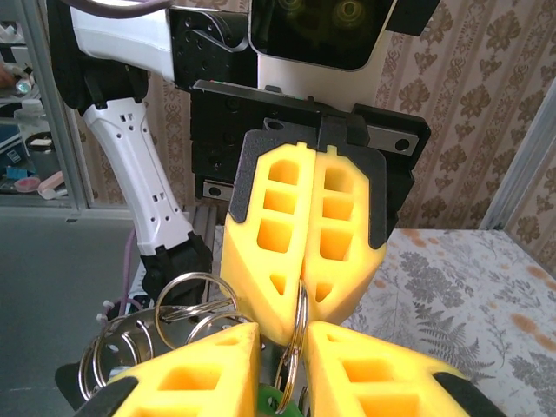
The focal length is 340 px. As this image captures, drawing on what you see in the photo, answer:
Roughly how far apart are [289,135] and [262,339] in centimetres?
7.0

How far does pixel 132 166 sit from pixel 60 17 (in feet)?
0.537

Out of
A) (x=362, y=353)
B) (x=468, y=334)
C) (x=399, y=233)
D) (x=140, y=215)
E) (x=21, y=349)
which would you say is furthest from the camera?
(x=399, y=233)

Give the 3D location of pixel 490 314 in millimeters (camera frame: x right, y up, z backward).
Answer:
(374, -190, -599)

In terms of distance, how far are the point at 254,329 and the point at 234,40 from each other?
0.197 meters

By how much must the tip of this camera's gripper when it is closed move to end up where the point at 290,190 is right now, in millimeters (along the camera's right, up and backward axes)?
(2, 41, -17)

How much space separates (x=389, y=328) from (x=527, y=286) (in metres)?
0.344

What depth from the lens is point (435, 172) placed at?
818 millimetres

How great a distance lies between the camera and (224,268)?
0.110 metres

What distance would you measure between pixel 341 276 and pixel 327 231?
1.5 centimetres

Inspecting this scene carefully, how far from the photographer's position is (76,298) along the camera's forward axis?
0.543m

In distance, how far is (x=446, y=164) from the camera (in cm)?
80.9

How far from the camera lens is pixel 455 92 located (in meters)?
0.713

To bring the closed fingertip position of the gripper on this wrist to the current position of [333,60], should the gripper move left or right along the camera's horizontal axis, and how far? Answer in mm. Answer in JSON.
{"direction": "right", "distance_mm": 18}

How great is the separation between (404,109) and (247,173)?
70.1 centimetres

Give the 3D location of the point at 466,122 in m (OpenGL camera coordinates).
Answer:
(0.418, 0.191, -0.755)

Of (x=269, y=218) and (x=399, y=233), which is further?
(x=399, y=233)

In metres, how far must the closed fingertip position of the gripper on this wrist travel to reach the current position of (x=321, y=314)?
0.012

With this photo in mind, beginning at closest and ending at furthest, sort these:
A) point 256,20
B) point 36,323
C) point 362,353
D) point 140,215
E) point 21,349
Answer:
point 362,353
point 256,20
point 140,215
point 21,349
point 36,323

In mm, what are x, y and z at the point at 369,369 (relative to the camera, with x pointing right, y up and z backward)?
(19, -35, -73)

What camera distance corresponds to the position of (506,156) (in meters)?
0.812

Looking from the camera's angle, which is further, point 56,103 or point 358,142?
point 56,103

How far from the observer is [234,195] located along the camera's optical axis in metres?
0.107

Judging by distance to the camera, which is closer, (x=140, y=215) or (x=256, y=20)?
(x=256, y=20)

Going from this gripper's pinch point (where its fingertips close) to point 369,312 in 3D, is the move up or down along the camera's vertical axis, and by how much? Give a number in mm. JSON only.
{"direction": "down", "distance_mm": 143}

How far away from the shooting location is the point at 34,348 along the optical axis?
464 millimetres

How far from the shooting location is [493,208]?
0.886 meters
